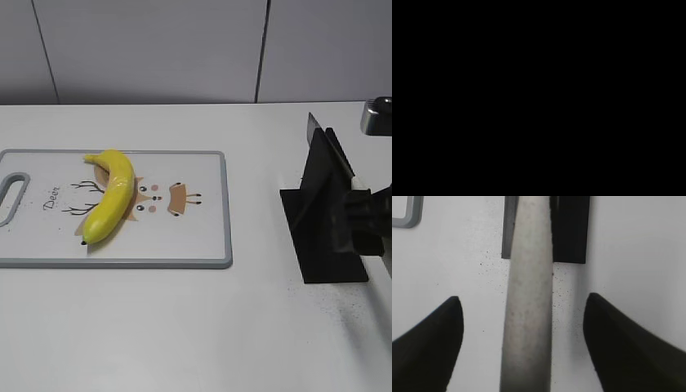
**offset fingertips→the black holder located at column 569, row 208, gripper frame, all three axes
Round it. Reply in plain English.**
About 4 cm to the right, 3 cm up and 12 cm forward.

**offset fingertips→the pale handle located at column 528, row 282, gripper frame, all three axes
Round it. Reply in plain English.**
About 0 cm to the right, 3 cm up and 3 cm back.

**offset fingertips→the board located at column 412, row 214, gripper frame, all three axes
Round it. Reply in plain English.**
About 11 cm to the left, 2 cm up and 14 cm forward.

